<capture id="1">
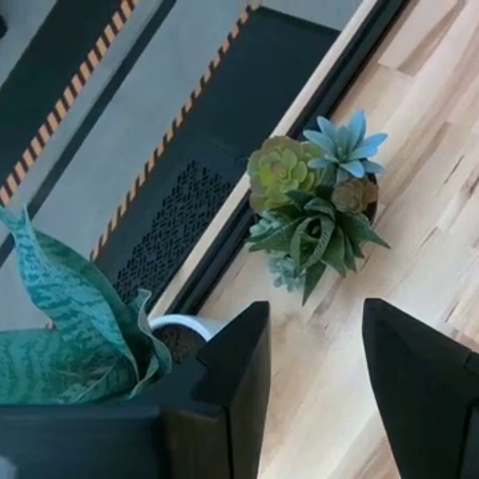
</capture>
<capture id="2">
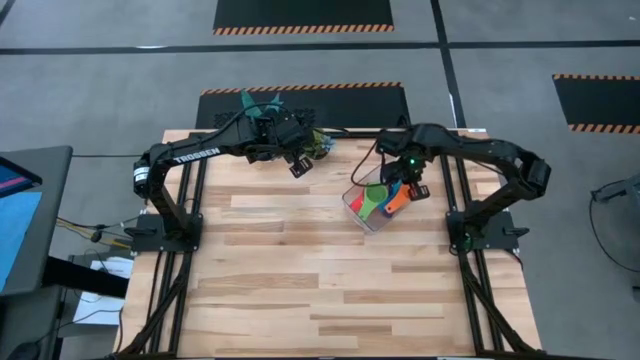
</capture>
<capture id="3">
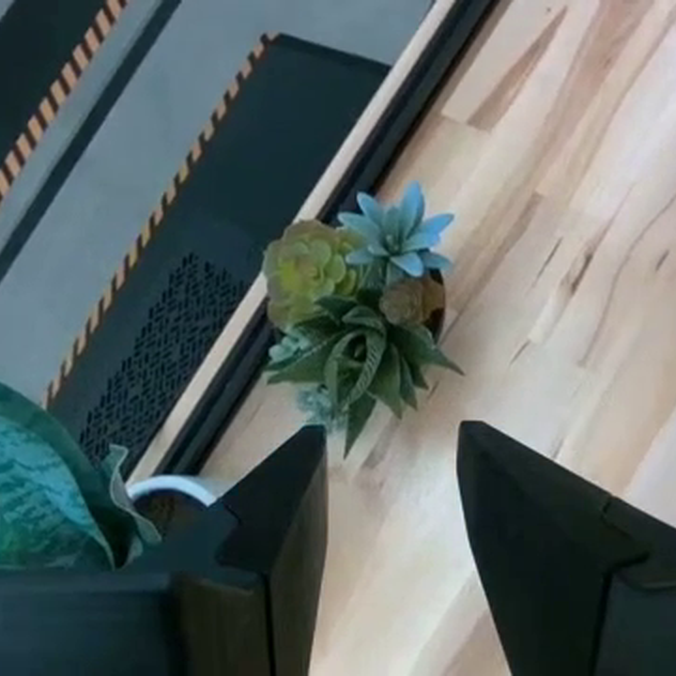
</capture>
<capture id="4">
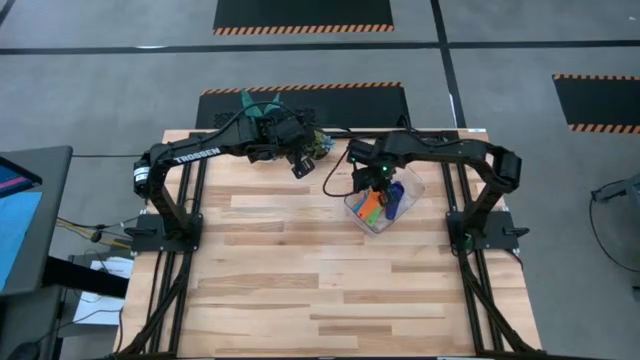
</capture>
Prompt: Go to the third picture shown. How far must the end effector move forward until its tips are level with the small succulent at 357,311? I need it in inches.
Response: Close to 7.2 inches.

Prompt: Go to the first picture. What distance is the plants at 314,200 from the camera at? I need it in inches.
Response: Roughly 11.2 inches.

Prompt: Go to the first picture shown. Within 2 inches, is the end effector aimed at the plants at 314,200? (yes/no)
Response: Yes

